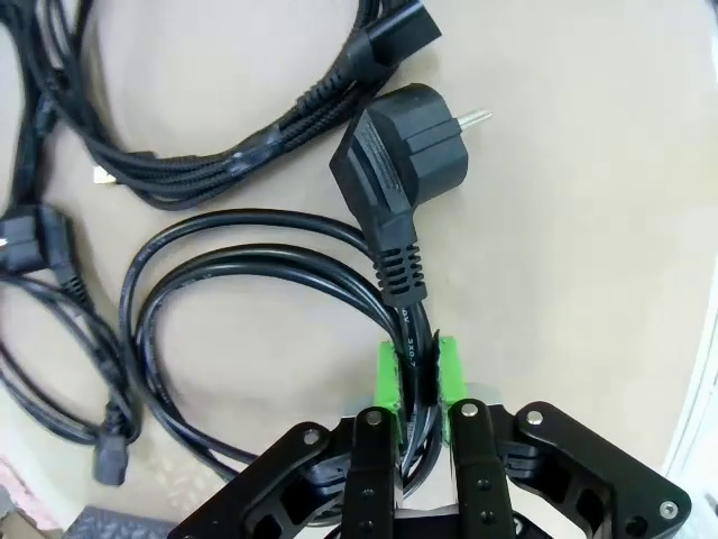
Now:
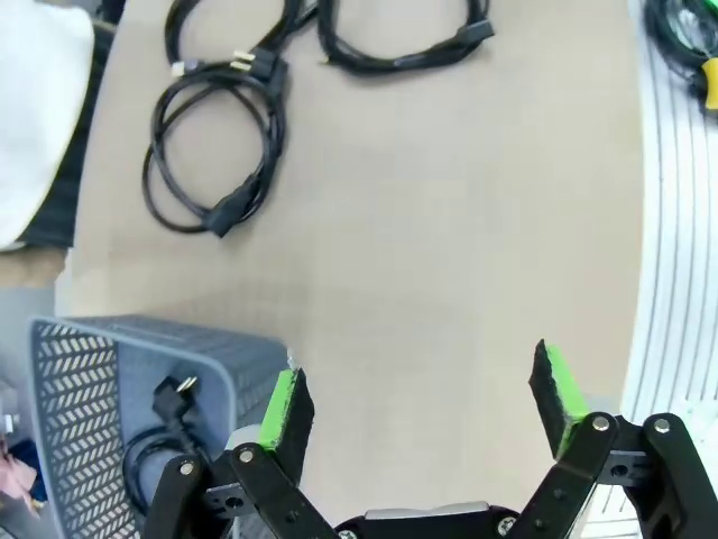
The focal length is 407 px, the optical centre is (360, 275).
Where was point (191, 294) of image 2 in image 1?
[130, 500]
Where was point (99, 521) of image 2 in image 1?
out of view
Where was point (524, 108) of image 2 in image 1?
[520, 177]
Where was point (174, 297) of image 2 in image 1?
[115, 500]
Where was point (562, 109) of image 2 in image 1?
[592, 159]
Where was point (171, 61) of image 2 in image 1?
out of view
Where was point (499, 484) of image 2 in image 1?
out of view
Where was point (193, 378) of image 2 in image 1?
out of view
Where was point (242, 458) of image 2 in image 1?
on the gripper
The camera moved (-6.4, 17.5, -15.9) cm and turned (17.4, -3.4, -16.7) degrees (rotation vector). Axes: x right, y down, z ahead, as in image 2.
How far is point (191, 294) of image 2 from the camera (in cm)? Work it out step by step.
Match in image 1: (130, 500)
Lens distortion: too large to triangulate
Estimated depth: about 37.1 cm
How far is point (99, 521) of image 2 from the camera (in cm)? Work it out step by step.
Match in image 1: out of view, so can't triangulate
Estimated depth: about 33.2 cm
